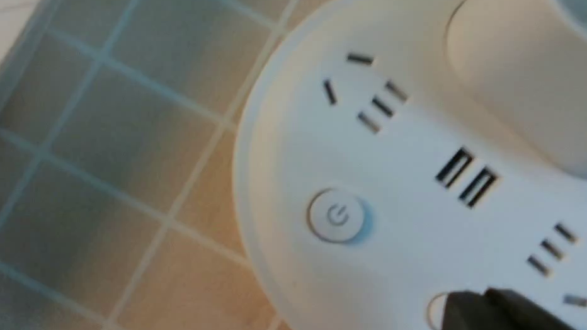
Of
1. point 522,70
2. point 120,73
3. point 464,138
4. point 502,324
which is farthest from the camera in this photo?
point 120,73

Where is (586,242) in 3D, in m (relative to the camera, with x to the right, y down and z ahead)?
(0.082, 0.022, 0.165)

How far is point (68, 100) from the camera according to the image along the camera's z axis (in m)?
0.183

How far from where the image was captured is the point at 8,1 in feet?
0.482

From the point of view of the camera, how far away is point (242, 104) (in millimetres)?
188

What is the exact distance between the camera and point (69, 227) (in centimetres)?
17.8

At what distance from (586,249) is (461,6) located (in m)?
0.077

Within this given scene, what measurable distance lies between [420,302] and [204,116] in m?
0.088

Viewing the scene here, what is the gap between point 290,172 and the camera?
16.0cm

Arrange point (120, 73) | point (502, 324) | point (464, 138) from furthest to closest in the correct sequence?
point (120, 73) > point (464, 138) > point (502, 324)

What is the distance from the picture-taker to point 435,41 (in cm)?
16.9

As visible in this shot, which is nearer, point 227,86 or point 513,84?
point 513,84

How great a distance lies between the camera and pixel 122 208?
18.0 centimetres

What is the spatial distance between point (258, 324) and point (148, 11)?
10.9cm

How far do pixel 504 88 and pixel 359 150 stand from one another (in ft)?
0.132

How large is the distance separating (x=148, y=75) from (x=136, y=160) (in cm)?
2.8

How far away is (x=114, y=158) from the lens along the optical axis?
0.182 meters

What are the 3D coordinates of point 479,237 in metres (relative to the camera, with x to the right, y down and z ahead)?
(0.052, 0.020, 0.162)

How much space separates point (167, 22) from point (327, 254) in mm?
94

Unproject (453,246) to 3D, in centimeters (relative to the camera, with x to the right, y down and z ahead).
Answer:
(4.4, 2.3, 16.1)

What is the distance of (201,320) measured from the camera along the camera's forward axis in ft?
0.587

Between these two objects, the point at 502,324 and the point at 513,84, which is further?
the point at 513,84
